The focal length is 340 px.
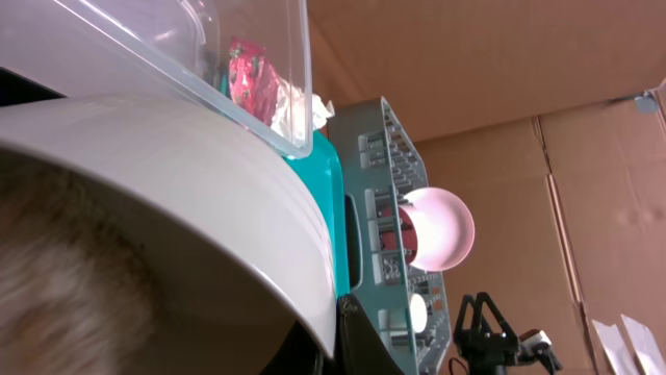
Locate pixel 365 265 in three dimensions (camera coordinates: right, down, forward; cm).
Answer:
(5.0, 12.2, 54.1)

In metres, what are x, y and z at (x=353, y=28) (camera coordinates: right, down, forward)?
(0.037, -0.313, 0.659)

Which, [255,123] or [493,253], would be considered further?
[493,253]

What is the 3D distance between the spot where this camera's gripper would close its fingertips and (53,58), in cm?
14.5

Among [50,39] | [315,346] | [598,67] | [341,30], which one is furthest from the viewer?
[598,67]

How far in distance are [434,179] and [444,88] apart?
0.39 m

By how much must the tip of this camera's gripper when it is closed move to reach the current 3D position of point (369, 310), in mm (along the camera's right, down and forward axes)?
(56, 156, 428)

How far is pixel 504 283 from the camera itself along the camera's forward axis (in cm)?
101.7

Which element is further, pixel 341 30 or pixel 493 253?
pixel 493 253

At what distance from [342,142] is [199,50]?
0.32 m

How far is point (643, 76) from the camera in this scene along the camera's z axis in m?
0.88

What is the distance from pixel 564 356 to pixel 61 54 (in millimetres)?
1188

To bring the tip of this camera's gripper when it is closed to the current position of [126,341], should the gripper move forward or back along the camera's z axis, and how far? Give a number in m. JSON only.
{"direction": "forward", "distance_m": 0.026}

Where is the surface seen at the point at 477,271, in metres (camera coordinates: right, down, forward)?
(0.448, 0.259, 1.056)

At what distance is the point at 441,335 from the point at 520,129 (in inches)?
28.07

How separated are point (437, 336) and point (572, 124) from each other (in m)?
0.78

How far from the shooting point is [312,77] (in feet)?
1.92

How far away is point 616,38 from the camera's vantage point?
726mm

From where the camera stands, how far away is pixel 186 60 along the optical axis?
0.30 meters

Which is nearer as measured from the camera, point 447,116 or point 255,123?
point 255,123

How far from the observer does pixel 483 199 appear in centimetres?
110.6

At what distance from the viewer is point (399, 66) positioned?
2.567 ft

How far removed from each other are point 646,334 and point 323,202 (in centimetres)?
95.3

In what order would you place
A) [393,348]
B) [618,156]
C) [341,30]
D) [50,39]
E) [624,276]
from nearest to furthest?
[50,39] < [393,348] < [341,30] < [624,276] < [618,156]

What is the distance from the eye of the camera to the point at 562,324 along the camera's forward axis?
93.3 centimetres

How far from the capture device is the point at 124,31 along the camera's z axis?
12.6 centimetres

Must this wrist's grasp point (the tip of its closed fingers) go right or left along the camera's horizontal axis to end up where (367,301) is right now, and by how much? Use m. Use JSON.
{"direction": "right", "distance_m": 0.053}
